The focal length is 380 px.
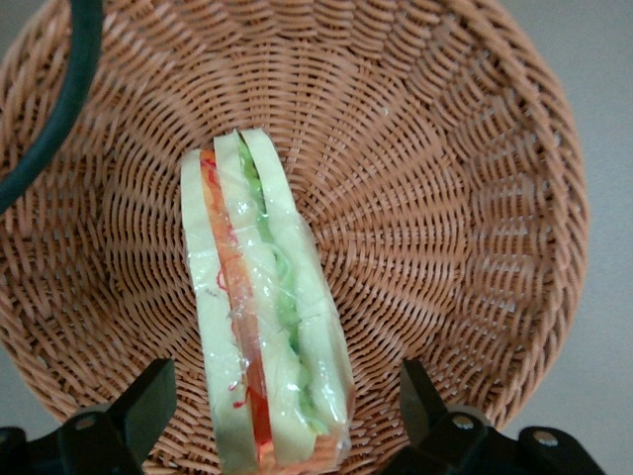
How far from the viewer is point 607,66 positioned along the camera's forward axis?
0.215 m

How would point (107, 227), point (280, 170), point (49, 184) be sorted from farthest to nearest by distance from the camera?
point (107, 227)
point (49, 184)
point (280, 170)

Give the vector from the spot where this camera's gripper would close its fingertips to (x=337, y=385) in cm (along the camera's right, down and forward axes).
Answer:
(1.9, -0.3, -3.1)

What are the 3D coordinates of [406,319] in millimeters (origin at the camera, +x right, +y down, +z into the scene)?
(51, 45, 225)

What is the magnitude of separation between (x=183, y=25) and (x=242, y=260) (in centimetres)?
12.6

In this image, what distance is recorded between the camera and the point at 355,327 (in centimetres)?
22.9

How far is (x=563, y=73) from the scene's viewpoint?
0.216m

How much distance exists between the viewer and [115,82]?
196 millimetres

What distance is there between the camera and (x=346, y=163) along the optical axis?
21.1cm

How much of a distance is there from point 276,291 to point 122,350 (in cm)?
14.5

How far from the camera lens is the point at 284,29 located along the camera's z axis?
198 mm

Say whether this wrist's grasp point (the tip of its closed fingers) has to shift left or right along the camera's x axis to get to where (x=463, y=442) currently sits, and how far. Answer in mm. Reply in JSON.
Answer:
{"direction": "right", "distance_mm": 49}

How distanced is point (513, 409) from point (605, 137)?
0.164 meters

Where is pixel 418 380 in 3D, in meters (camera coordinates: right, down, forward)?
(0.034, 0.047, 0.129)

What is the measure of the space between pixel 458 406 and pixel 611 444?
23.0 centimetres

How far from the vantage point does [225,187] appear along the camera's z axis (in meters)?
0.168

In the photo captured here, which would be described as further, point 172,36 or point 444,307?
point 444,307

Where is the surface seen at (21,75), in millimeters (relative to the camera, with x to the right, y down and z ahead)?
(-131, -74, 168)

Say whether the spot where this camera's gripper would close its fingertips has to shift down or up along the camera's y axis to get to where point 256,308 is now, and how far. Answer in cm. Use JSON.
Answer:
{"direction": "up", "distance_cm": 2.9}

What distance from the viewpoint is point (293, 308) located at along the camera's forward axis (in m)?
0.140

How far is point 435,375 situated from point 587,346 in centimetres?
11.0

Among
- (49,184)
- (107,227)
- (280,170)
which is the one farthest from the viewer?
(107,227)

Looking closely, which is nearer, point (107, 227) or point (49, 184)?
point (49, 184)

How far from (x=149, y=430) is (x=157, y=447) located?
0.107 metres

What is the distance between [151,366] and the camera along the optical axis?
0.455 feet

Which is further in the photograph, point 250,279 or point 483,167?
point 483,167

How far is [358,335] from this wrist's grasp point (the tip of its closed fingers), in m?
0.075
